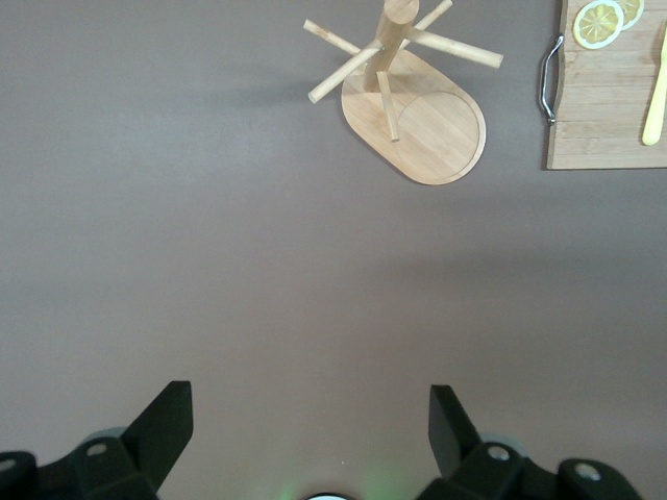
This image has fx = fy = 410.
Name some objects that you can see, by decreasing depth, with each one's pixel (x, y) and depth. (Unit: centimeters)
1. wooden mug tree: [408, 110], 55.9 cm
2. wooden cutting board: [603, 95], 54.6 cm
3. yellow lemon slice: [596, 25], 52.3 cm

